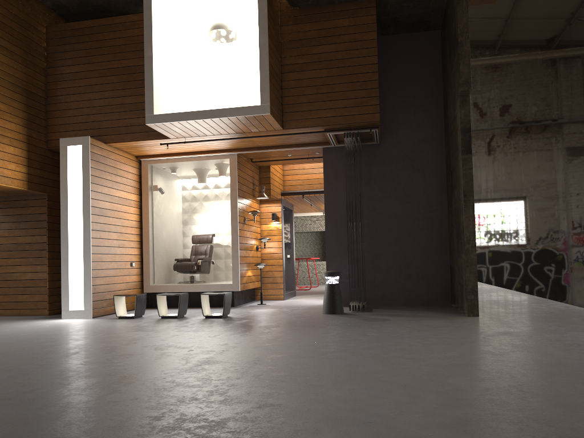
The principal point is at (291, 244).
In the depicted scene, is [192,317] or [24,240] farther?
[24,240]

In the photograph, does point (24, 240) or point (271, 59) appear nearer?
point (271, 59)

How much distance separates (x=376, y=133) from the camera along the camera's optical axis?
8571 mm

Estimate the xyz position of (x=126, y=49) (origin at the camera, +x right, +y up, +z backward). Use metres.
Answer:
(-2.96, 3.47, -9.02)

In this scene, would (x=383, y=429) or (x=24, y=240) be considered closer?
(x=383, y=429)

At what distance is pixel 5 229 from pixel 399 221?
732cm

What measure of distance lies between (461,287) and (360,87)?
3560mm

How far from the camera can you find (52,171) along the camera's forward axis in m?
9.39

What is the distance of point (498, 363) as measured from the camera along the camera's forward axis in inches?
157

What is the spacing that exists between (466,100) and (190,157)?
17.5ft

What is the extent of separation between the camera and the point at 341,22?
8287mm

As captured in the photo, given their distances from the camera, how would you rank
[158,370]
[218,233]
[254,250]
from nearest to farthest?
[158,370] < [254,250] < [218,233]

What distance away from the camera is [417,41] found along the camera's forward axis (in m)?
9.43

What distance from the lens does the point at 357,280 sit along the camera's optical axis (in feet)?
29.2

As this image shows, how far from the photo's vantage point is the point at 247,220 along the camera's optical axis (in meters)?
10.3

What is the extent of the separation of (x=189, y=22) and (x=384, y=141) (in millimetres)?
4274

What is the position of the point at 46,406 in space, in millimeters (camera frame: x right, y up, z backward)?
(-1509, -996, -3104)

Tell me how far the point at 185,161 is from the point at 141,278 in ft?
8.24

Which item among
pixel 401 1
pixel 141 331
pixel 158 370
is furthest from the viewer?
pixel 401 1

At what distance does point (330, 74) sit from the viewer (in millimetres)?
8297

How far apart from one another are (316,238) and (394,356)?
15.8 metres

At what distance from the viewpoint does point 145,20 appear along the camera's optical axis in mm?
7944

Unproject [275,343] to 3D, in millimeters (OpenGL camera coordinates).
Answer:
(-177, -1042, -5326)
